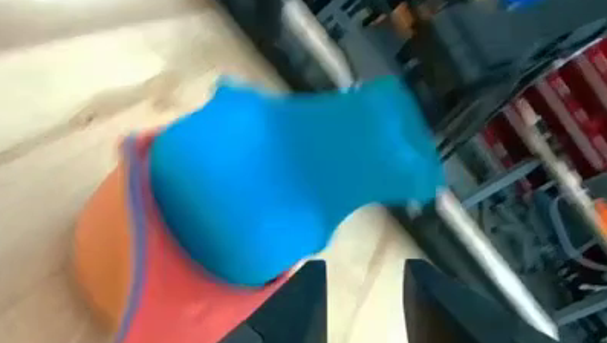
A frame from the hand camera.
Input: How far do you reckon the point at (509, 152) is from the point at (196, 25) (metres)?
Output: ~3.655 metres
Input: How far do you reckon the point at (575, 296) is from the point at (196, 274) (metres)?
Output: ~3.939 metres
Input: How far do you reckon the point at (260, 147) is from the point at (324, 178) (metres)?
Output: ~0.022 metres
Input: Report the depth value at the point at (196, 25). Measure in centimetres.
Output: ~38.3 centimetres
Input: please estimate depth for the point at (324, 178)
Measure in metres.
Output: ~0.149 metres
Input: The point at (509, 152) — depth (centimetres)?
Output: ~365.7 centimetres
